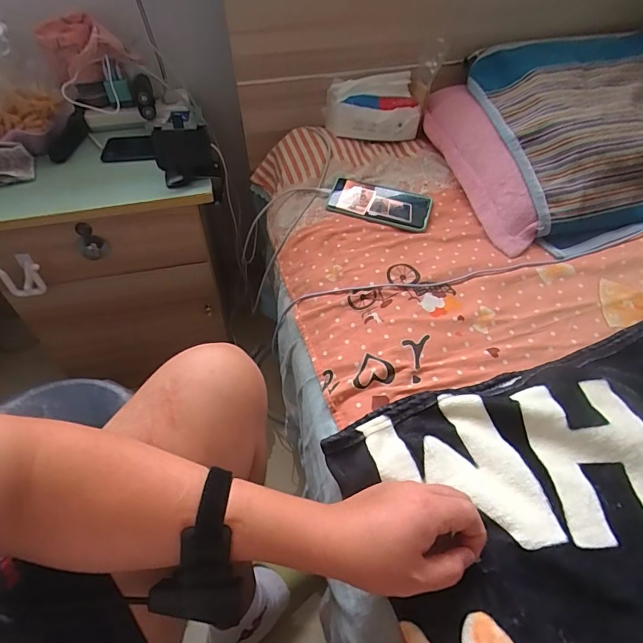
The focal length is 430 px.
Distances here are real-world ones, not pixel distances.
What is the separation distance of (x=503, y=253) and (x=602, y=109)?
12.06 inches

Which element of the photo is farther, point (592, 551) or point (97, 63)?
point (97, 63)

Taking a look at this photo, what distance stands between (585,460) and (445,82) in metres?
0.75

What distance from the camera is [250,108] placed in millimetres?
821

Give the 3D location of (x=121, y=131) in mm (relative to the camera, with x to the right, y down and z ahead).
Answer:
(-378, -359, 807)

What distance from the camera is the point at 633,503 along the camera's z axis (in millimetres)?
361

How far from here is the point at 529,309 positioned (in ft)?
1.86

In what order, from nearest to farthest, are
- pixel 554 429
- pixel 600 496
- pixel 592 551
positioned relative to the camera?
pixel 592 551 < pixel 600 496 < pixel 554 429

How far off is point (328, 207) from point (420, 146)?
0.820 ft

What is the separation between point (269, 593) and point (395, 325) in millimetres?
446

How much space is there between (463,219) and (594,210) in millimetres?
187

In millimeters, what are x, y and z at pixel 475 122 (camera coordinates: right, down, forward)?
(260, -336, 718)

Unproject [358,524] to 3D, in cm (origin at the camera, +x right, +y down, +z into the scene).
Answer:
(2.8, 15.6, 32.7)

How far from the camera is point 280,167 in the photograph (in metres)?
0.79

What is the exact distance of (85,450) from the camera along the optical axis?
0.31m

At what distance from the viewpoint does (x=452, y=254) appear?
0.63m

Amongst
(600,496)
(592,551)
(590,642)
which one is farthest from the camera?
(600,496)

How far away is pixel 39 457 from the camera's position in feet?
0.95

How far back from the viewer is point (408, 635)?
1.094 feet

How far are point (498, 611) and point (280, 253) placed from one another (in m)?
0.54

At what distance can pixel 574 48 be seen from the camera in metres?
0.76

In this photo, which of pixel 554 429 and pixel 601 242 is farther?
pixel 601 242

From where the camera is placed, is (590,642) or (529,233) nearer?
(590,642)
